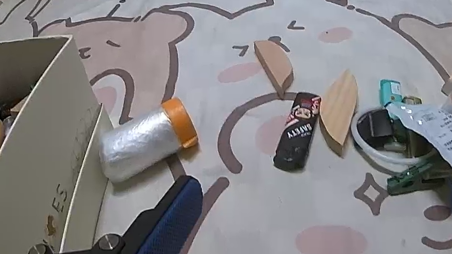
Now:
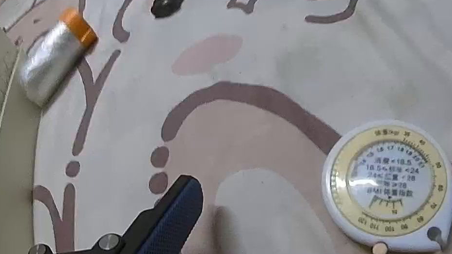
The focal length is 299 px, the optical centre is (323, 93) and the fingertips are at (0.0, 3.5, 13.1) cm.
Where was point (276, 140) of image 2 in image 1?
out of view
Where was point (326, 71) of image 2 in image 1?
out of view
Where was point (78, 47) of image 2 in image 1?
[176, 148]
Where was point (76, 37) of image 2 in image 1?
[178, 139]
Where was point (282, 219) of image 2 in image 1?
out of view
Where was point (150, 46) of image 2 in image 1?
[270, 201]
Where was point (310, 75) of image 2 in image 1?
out of view
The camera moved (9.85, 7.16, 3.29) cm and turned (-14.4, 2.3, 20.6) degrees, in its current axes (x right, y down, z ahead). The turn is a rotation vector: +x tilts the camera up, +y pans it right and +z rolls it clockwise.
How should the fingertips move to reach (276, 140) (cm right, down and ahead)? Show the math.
Match in image 1: out of view, so can't triangulate
Estimated depth ≈ 13.7 cm
Right of the camera = (x - centre x) * depth / focal length = (276 - 323) * 13.7 / 299 = -2.2 cm
Down from the camera = (y - centre y) * depth / focal length = (140 - 93) * 13.7 / 299 = 2.2 cm
Offset = (right, down, depth) - fingertips = (-2.2, 2.2, 13.7) - (0.0, 3.5, 13.1) = (-2.2, -1.3, 0.6) cm
Is that point where the fingertips would close? maybe
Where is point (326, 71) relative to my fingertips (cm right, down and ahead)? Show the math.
Match in image 1: out of view, so can't triangulate
Estimated depth ≈ 15.5 cm
Right of the camera = (x - centre x) * depth / focal length = (326 - 323) * 15.5 / 299 = 0.2 cm
Down from the camera = (y - centre y) * depth / focal length = (71 - 93) * 15.5 / 299 = -1.1 cm
Offset = (right, down, depth) - fingertips = (0.2, -1.1, 15.5) - (0.0, 3.5, 13.1) = (0.2, -4.6, 2.4) cm
Is that point where the fingertips would close? no
